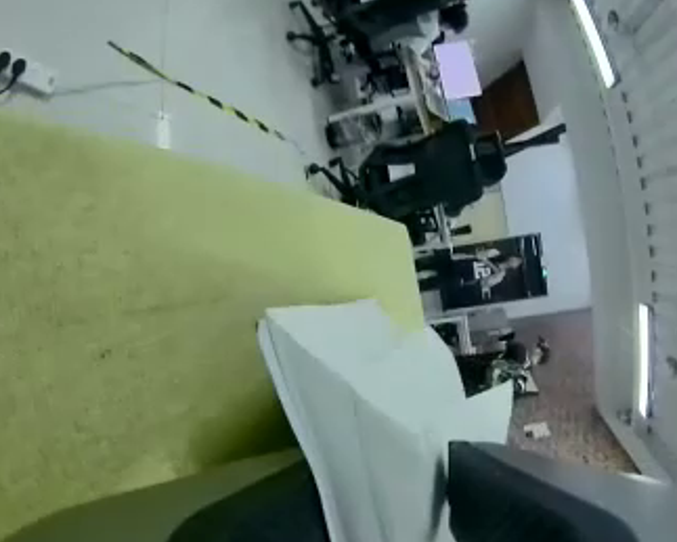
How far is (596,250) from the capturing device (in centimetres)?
314.2

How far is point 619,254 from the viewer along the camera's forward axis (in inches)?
112.68

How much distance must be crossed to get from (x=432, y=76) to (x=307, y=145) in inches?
64.04

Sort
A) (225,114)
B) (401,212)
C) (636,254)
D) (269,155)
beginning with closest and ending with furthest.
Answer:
(225,114) < (269,155) < (401,212) < (636,254)

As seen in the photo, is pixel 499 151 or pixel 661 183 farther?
pixel 661 183

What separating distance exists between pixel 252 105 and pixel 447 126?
1.095 metres

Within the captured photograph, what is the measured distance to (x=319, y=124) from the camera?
2.287 metres

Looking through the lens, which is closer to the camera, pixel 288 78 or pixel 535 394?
pixel 288 78

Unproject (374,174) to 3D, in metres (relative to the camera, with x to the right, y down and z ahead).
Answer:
(0.206, -0.590, 1.887)

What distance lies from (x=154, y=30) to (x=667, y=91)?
11.925ft

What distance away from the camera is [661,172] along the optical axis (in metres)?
2.036

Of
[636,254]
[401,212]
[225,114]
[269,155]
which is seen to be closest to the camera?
[225,114]

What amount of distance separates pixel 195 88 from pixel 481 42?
464.2 centimetres

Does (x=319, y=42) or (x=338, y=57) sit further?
(x=338, y=57)

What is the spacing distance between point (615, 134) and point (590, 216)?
106.7cm

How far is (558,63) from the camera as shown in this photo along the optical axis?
3.144 meters

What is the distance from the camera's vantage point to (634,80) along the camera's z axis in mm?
2099

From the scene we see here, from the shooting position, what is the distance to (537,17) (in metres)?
3.235

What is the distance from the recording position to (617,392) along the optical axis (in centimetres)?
300.2

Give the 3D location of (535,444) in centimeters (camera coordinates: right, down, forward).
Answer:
(234.6, 216.2, 309.5)

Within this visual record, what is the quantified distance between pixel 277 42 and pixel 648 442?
17.420 ft

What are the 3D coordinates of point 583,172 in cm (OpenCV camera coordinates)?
(300.3, -128.9, 315.8)

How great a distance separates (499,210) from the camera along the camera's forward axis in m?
5.471
